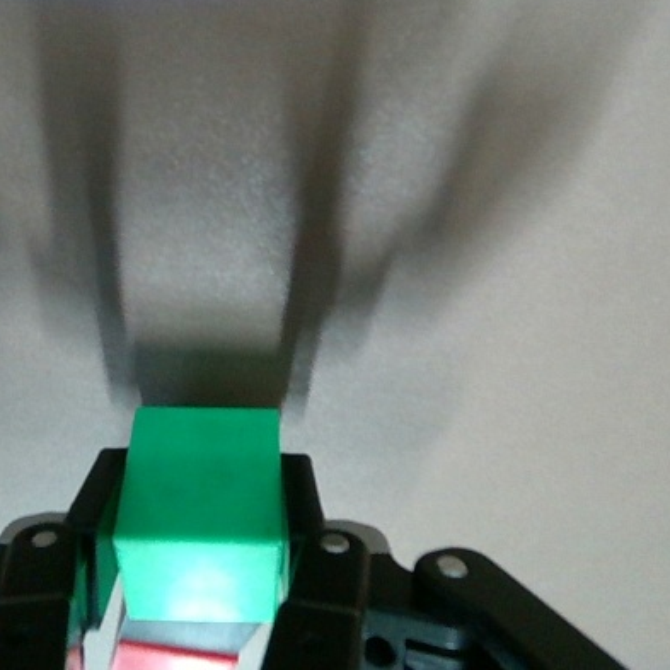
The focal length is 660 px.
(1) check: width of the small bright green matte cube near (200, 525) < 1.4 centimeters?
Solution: no
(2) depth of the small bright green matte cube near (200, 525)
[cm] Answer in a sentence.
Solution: The camera is separated from the small bright green matte cube near (200, 525) by 12.2 centimeters.
